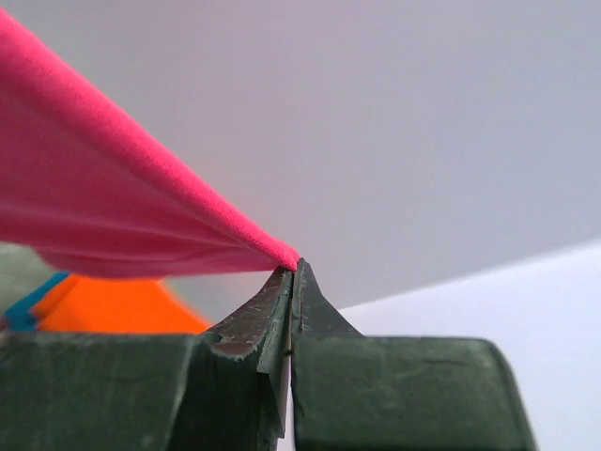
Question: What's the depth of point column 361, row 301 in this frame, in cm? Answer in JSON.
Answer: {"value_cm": 73.7}

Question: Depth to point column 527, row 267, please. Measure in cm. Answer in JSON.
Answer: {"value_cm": 60.7}

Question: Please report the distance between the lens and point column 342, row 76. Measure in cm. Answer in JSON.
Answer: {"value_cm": 54.8}

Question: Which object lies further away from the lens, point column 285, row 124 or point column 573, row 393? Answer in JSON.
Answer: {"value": "point column 285, row 124"}

